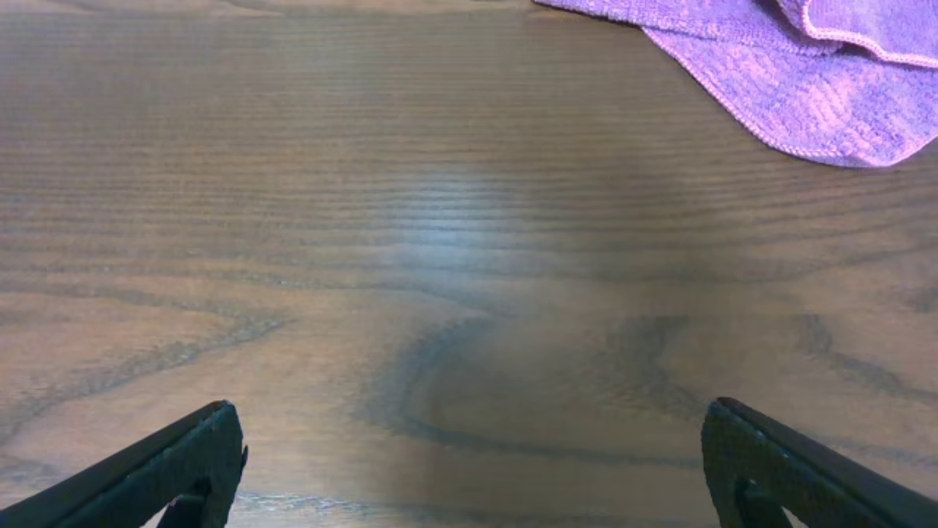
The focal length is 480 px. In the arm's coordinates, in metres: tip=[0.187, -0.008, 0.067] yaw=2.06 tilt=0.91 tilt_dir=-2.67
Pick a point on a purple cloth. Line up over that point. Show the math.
Purple cloth: at (790, 74)
Going straight down, the gripper lands at: (459, 467)
Error right in the image ≈ 0.168 m
Error up in the image ≈ 0.184 m
Image right, in the arm's axes = (cos(yaw), sin(yaw)) = (cos(2.06), sin(2.06)) = (-0.470, 0.883)
Image up, in the arm's axes = (-sin(yaw), cos(yaw)) = (-0.883, -0.470)
Move = error right × image right + error up × image up = 0.168 × (-0.470, 0.883) + 0.184 × (-0.883, -0.470) = (-0.241, 0.062) m
Goal = tip + move = (0.187, -0.008) + (-0.241, 0.062) = (-0.054, 0.054) m
Length of the move = √((-0.241)² + 0.062²) = 0.249 m
Lined up to begin with (within 0.02 m)? 0.249 ≥ 0.02, so no
